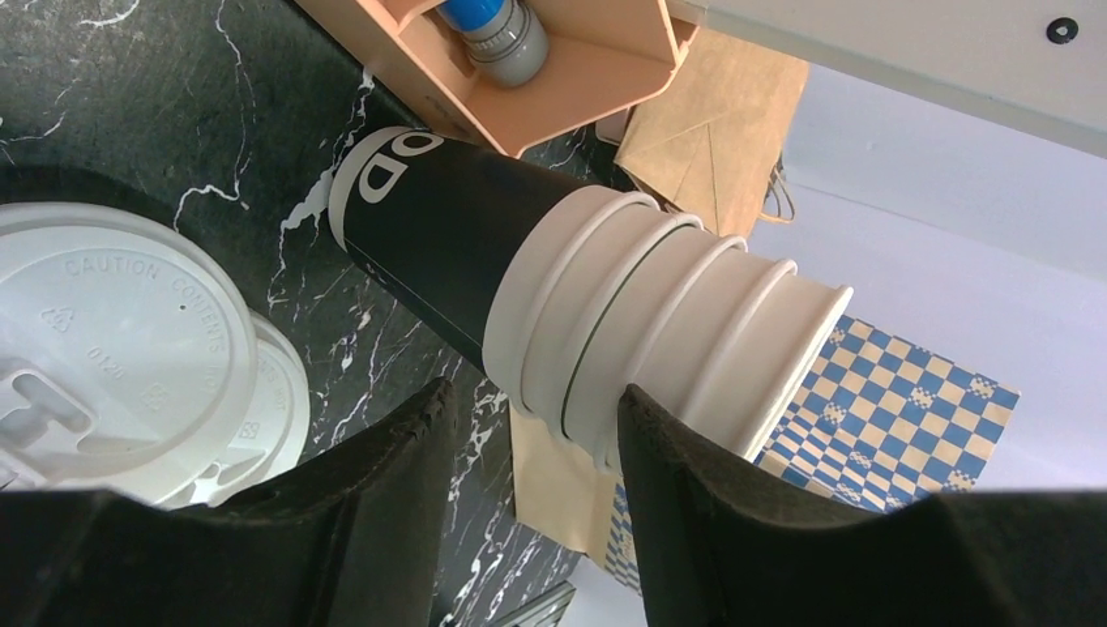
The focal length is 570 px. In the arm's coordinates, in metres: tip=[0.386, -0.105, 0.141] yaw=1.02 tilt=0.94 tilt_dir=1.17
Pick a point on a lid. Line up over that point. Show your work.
Lid: pixel (128, 345)
Where the gripper would land: (257, 227)
Offset right in the picture ≈ -0.058 m
Offset up in the picture ≈ 0.007 m (measured in the arm's xy plane; from this camera angle, the point appears below the landing spot)
Picture right, in the arm's axes = (cos(yaw), sin(yaw)) = (cos(1.02), sin(1.02)) = (0.523, 0.852)
Picture up, in the arm's axes = (-sin(yaw), cos(yaw)) = (-0.852, 0.523)
Move = offset right × picture right + offset up × picture up = -0.058 × (0.523, 0.852) + 0.007 × (-0.852, 0.523) = (-0.036, -0.046) m
Goal = tip + move = (0.386, -0.105) + (-0.036, -0.046) = (0.350, -0.151) m
Distance to move = √((-0.036)² + (-0.046)²) = 0.058 m
Already lined up (within 0.02 m)? 0.058 ≥ 0.02, so no
